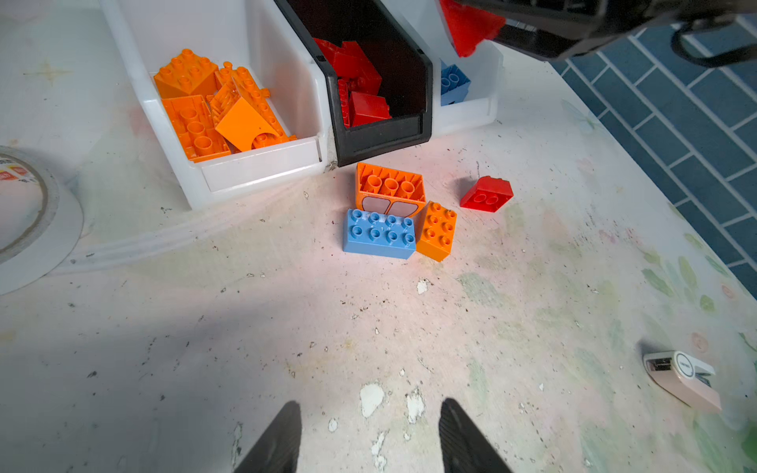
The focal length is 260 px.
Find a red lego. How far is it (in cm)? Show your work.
Location: (490, 194)
Edge pixels: (484, 211), (490, 176)
Span in pixels = √((490 - 484)² + (211 - 176)²) = 36 px
Actual span ≈ 3.8 cm
Distance from the camera = focal length · actual span / span in pixels = 260 · 3.8 / 36 = 27.4 cm
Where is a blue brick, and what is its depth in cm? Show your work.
Location: (377, 233)
Edge pixels: (344, 230), (414, 238)
Span in pixels = √((414 - 344)² + (238 - 230)²) = 70 px
Actual span ≈ 6.5 cm
Distance from the camera = focal length · actual span / span in pixels = 260 · 6.5 / 70 = 24.1 cm
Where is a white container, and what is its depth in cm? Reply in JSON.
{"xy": [240, 32], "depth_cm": 26.8}
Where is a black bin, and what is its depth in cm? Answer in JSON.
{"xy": [332, 20], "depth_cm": 30.7}
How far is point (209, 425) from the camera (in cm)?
16.4
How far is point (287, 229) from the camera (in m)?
0.233
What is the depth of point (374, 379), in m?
0.203
